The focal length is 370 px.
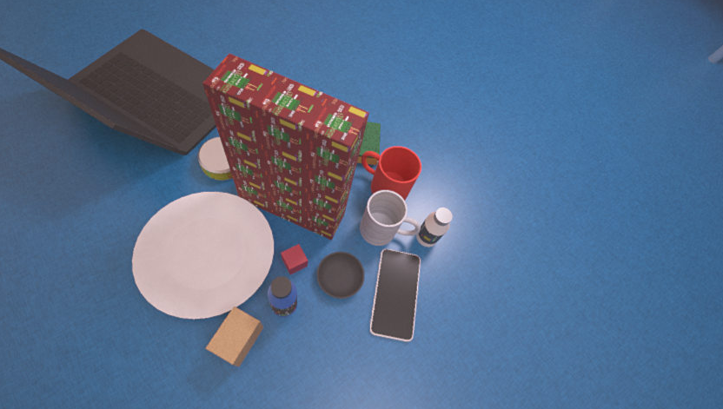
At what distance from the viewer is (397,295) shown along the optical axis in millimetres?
674

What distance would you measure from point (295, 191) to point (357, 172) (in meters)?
0.221

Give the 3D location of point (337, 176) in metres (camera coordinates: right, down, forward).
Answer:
(-0.033, -0.038, 0.507)

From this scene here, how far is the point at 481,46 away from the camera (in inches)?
40.52

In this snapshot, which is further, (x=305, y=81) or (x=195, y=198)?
(x=305, y=81)

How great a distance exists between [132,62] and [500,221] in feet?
2.841

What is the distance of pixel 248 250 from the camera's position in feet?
2.210

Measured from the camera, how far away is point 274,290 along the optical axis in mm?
533

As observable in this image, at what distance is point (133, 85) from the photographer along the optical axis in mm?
790

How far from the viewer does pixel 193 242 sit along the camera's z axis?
66.7cm

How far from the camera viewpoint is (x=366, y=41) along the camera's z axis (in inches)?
38.25

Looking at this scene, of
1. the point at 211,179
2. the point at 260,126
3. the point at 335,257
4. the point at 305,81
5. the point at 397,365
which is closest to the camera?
the point at 260,126

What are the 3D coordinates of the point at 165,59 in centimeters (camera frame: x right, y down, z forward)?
(-44.0, -32.5, 83.4)

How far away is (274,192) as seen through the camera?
631 mm

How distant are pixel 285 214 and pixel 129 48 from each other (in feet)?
1.794

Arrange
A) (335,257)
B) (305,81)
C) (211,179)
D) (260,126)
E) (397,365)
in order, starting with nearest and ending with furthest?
(260,126) < (397,365) < (335,257) < (211,179) < (305,81)

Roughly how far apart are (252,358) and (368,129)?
1.624ft

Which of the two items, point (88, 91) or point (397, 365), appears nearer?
point (397, 365)

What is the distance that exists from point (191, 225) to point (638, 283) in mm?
892

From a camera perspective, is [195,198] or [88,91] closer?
[195,198]

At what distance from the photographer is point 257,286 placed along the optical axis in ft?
2.094

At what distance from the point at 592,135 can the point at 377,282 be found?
683 millimetres

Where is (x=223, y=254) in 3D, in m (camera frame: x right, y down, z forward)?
(-0.247, 0.090, 0.665)
